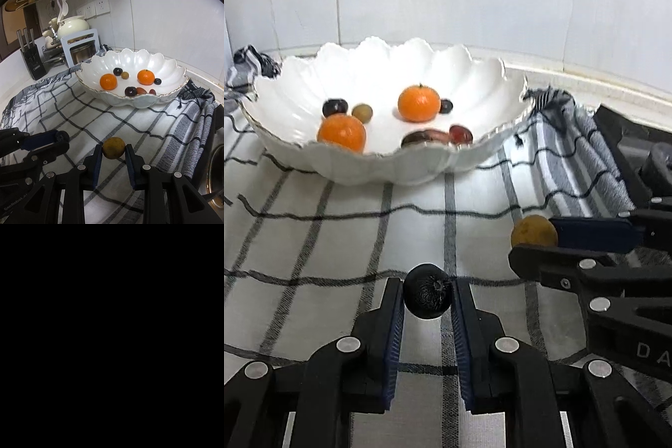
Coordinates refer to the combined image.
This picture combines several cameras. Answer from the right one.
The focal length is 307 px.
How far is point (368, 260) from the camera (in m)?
0.206
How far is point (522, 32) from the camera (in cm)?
37.5
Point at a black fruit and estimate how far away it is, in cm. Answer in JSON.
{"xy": [429, 290], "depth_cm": 11.7}
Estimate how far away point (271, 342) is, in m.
0.156
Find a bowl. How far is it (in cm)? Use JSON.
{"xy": [380, 69], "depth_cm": 37.6}
